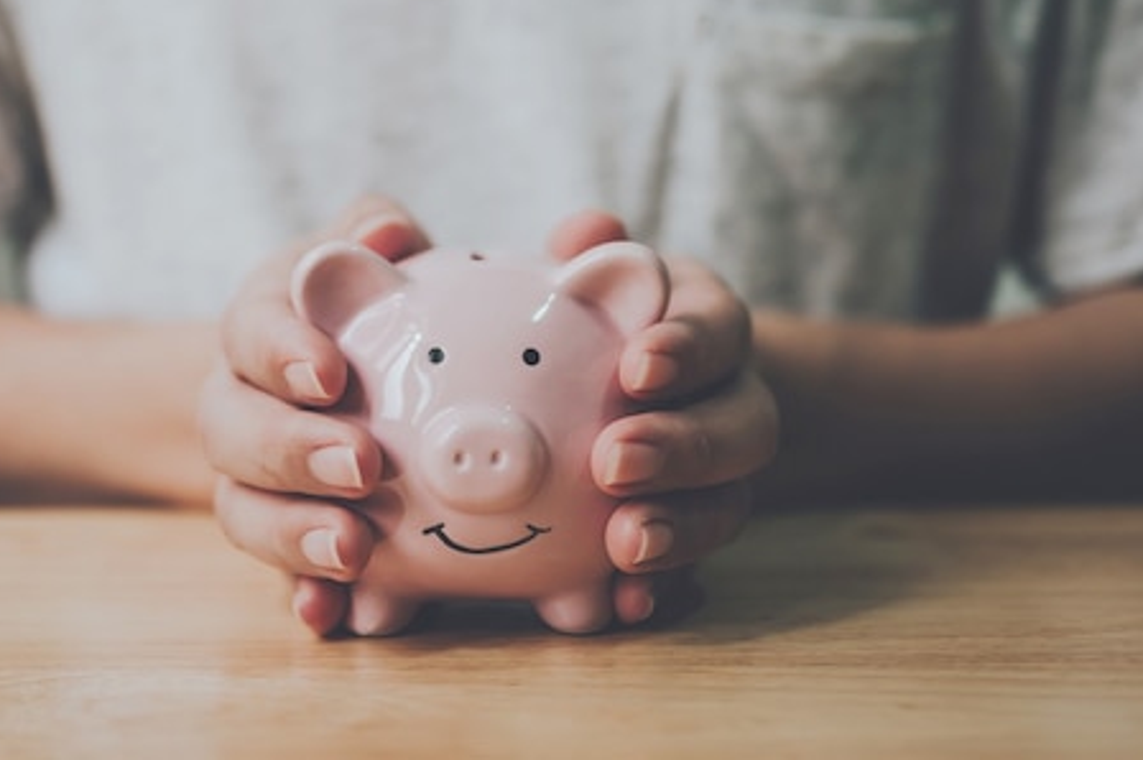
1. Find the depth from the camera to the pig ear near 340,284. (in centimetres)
51.8
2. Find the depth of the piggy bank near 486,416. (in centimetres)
50.1
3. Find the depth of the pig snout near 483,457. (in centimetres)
49.8
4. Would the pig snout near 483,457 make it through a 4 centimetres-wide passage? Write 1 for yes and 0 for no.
1
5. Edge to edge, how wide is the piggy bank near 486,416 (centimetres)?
7.6
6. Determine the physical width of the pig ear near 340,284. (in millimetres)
25
